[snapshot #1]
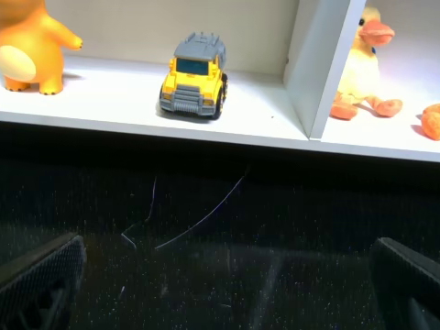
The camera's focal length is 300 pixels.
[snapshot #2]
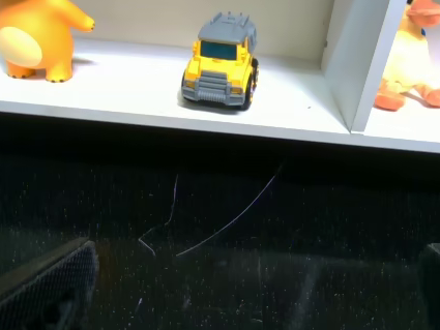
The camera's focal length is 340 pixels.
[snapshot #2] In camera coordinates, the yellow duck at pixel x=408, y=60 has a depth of 12.8 in.
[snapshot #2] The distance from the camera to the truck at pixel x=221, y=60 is 11.4 in.
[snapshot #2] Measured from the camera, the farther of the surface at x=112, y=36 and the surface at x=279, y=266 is the surface at x=112, y=36.
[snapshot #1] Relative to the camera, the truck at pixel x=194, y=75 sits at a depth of 11.4 in.
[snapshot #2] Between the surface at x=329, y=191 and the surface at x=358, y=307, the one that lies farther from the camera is the surface at x=329, y=191.
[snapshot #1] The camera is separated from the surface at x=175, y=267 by 10.6 in.
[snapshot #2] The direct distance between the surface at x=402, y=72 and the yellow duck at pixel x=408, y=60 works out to 0.5 in.
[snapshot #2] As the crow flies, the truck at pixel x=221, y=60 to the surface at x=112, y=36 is 9.3 in.
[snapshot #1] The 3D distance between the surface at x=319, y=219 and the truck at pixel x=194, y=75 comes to 8.3 in.
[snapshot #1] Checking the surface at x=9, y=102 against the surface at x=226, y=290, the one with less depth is the surface at x=226, y=290.
